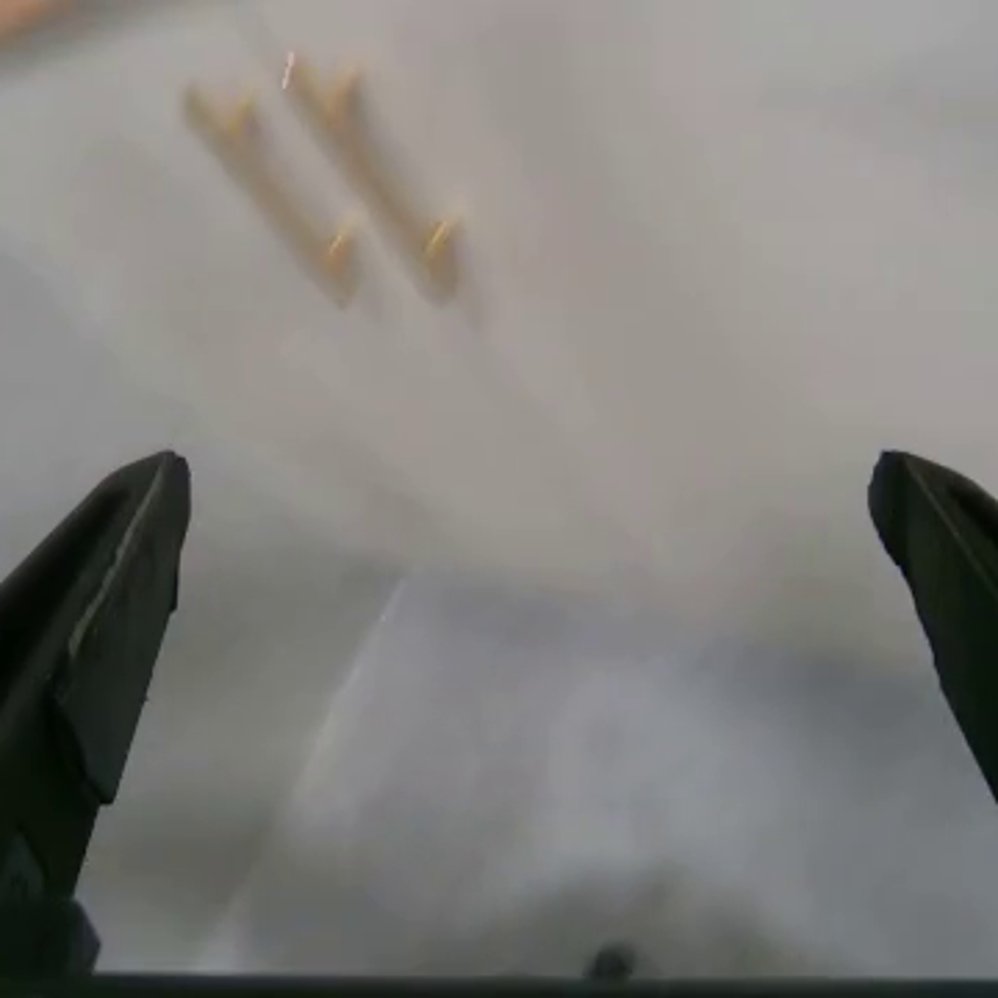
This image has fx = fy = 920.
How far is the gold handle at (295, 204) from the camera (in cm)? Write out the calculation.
Real span ≈ 12.1 cm
Edge pixels: (221, 112), (356, 281)
Span in the image = sqrt((356 - 221)^2 + (281 - 112)^2) = 216 px
Depth = focal length * real span / span in the image = 920 * 12.1 / 216 = 51.5 cm
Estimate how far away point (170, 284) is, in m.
0.717
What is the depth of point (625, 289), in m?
0.468
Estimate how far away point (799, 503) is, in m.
0.563
